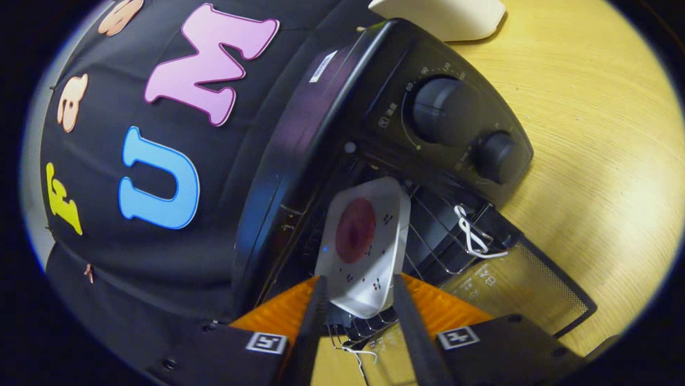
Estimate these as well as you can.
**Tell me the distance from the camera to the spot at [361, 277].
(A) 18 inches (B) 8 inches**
(B) 8 inches

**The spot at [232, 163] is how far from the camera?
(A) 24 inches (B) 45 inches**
(A) 24 inches

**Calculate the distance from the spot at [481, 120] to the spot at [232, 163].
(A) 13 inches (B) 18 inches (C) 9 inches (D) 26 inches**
(D) 26 inches

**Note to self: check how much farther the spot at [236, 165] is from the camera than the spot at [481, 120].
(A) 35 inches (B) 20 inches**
(B) 20 inches

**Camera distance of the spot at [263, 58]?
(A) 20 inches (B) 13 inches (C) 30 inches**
(A) 20 inches

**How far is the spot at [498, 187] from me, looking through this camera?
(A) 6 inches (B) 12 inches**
(A) 6 inches

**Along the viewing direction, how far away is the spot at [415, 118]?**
4 inches

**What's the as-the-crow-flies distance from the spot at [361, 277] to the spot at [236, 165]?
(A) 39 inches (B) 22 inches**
(B) 22 inches

